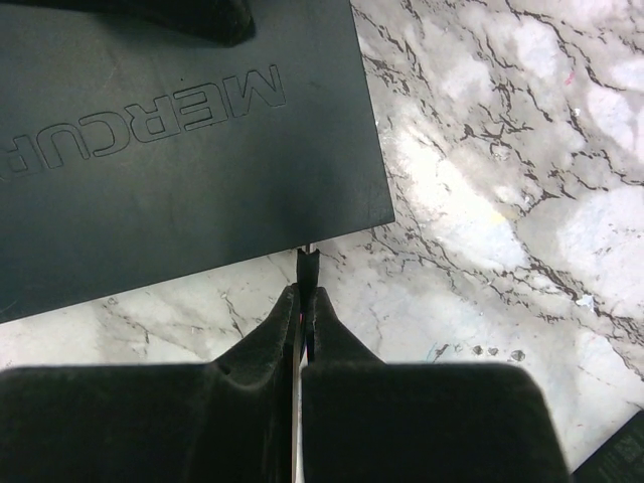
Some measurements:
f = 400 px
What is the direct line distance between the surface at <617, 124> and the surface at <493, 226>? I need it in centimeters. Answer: Looks like 5.8 centimeters.
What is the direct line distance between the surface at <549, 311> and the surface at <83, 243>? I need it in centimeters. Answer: Looks like 18.4 centimeters.
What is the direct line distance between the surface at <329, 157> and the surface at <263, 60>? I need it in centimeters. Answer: Looks like 3.3 centimeters.
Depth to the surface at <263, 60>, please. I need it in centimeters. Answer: Somewhere near 11.1 centimeters.
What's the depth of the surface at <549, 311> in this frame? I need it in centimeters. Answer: Roughly 17.1 centimeters.
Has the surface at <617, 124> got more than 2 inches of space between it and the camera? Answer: yes
